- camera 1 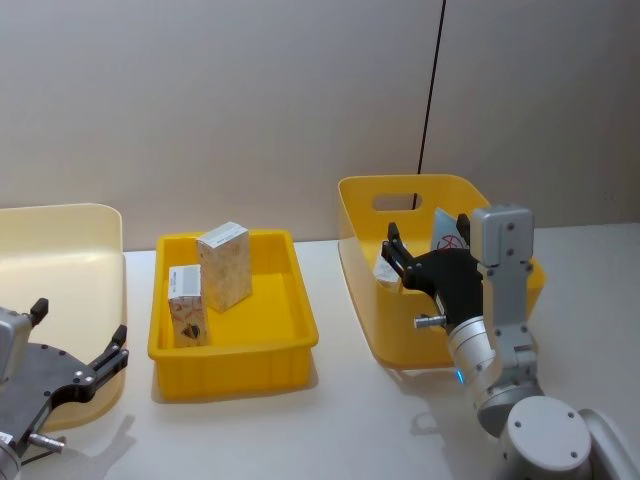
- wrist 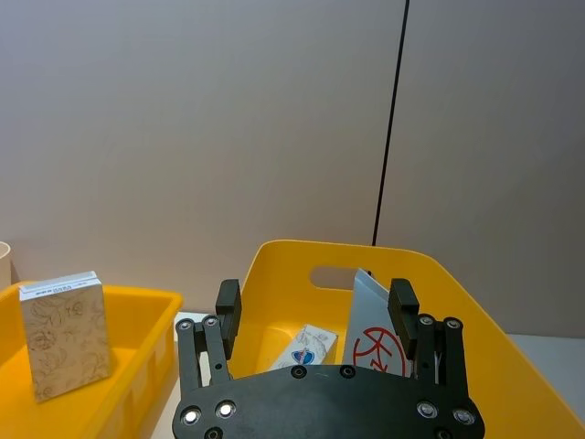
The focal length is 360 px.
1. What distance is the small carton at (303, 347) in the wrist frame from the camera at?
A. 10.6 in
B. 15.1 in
B
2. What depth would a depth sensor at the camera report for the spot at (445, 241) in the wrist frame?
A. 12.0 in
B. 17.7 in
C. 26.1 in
B
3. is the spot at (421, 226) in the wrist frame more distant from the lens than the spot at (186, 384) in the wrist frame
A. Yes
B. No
A
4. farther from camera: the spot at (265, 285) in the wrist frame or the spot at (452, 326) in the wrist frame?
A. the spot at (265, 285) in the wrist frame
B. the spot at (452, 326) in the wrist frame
A
